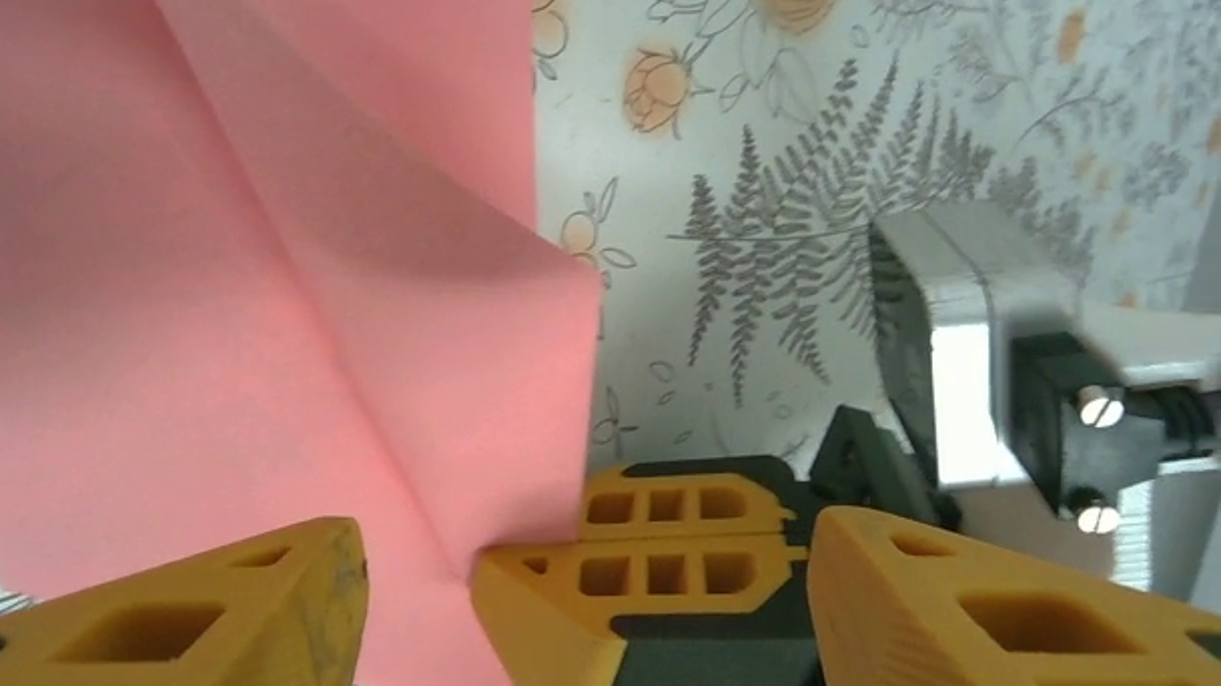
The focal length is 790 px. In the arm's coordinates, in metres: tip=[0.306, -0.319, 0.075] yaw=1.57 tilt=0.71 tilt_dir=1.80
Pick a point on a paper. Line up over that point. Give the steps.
Paper: pixel (251, 295)
Where the gripper would land: (377, 393)
Offset right in the image ≈ -0.016 m
Offset up in the image ≈ 0.019 m
Image right, in the arm's axes = (cos(yaw), sin(yaw)) = (cos(1.57), sin(1.57)) = (0.001, 1.000)
Image up, in the arm's axes = (-sin(yaw), cos(yaw)) = (-1.000, 0.001)
Move = offset right × image right + offset up × image up = -0.016 × (0.001, 1.000) + 0.019 × (-1.000, 0.001) = (-0.019, -0.016) m
Goal = tip + move = (0.306, -0.319) + (-0.019, -0.016) = (0.287, -0.335) m
Length of the move = √((-0.019)² + (-0.016)²) = 0.025 m
Lined up already (within 0.02 m)? 0.025 ≥ 0.02, so no
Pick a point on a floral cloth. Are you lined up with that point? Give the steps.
Floral cloth: pixel (835, 1)
Where the gripper would land: (377, 393)
Offset right in the image ≈ 0.139 m
Offset up in the image ≈ 0.064 m
Image right, in the arm's axes = (cos(yaw), sin(yaw)) = (cos(1.57), sin(1.57)) = (0.001, 1.000)
Image up, in the arm's axes = (-sin(yaw), cos(yaw)) = (-1.000, 0.001)
Move = offset right × image right + offset up × image up = 0.139 × (0.001, 1.000) + 0.064 × (-1.000, 0.001) = (-0.064, 0.139) m
Goal = tip + move = (0.306, -0.319) + (-0.064, 0.139) = (0.242, -0.180) m
Length of the move = √((-0.064)² + 0.139²) = 0.153 m
Lined up (within 0.02 m)? 0.153 ≥ 0.02, so no
